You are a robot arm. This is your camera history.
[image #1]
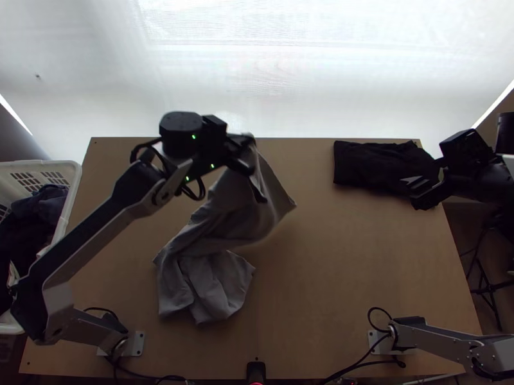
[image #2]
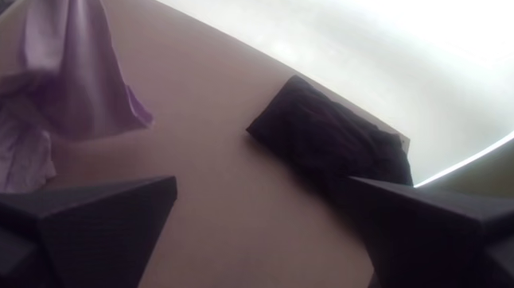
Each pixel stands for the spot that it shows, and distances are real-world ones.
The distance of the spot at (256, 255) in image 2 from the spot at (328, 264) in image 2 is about 13.2 centimetres.
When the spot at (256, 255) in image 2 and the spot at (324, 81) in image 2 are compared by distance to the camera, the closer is the spot at (256, 255) in image 2.
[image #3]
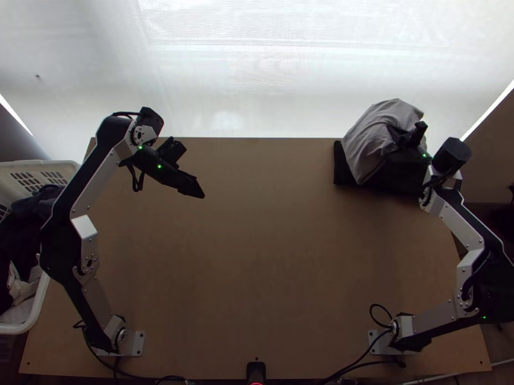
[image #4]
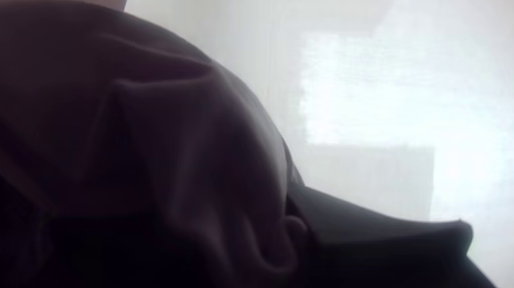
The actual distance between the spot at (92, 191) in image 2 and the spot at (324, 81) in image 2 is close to 75.3 centimetres.
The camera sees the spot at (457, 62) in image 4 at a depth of 38.0 centimetres.
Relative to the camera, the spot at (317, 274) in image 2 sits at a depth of 44.3 centimetres.
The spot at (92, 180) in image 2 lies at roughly 42.8 centimetres from the camera.
